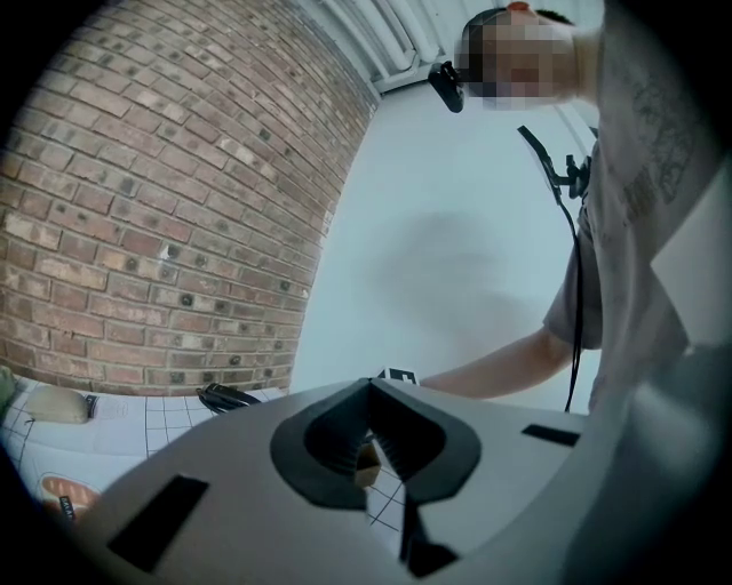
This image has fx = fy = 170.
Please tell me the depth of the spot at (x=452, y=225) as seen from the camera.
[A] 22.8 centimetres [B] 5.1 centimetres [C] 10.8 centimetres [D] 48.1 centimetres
[D] 48.1 centimetres
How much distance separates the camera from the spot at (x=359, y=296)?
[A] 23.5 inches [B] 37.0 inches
[A] 23.5 inches
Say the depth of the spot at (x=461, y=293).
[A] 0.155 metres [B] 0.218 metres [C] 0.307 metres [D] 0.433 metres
[D] 0.433 metres
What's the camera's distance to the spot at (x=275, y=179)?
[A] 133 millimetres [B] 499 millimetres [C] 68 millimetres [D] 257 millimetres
[B] 499 millimetres
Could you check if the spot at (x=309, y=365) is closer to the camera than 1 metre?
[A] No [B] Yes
[B] Yes
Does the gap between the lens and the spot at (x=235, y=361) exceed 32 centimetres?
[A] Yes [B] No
[A] Yes
